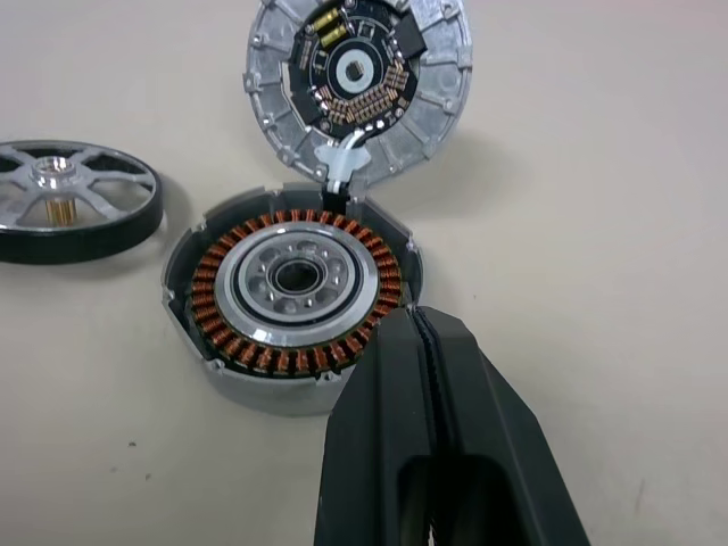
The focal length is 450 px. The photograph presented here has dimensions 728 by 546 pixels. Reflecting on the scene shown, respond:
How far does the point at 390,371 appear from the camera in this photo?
71 millimetres

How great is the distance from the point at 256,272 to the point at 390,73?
9.4 cm

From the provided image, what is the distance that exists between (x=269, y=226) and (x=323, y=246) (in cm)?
2.5

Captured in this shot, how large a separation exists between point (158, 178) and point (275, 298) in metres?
0.10

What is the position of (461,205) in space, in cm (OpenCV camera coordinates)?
(5.2, -3.4, 23.0)

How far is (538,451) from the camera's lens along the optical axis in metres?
0.06

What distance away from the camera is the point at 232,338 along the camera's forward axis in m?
0.15

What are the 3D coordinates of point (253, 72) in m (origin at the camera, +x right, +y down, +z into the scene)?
(-0.044, -0.084, 0.187)

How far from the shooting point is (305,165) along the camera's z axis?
7.64 inches

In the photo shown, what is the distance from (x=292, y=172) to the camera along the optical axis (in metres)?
0.24

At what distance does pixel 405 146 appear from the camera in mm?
181

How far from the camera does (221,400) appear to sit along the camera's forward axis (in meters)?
0.16

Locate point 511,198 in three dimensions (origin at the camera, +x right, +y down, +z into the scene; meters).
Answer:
(0.079, -0.039, 0.233)

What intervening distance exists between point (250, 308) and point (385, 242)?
6.2cm

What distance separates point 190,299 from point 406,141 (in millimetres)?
103

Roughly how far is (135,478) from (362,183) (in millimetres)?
133

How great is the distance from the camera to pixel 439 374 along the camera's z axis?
0.230 feet

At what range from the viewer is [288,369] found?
0.14 metres
